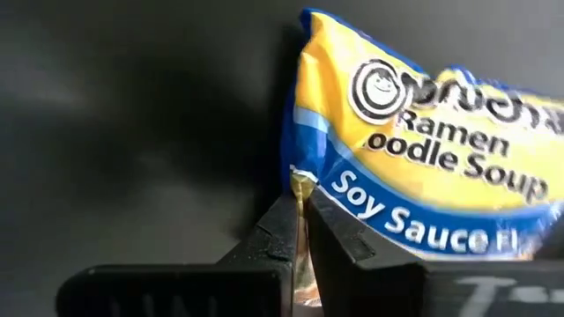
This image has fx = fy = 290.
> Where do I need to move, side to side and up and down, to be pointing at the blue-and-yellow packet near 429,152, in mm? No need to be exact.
Right: 46 mm, up: 19 mm.
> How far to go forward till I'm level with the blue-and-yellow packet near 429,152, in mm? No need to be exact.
Approx. 7 mm.
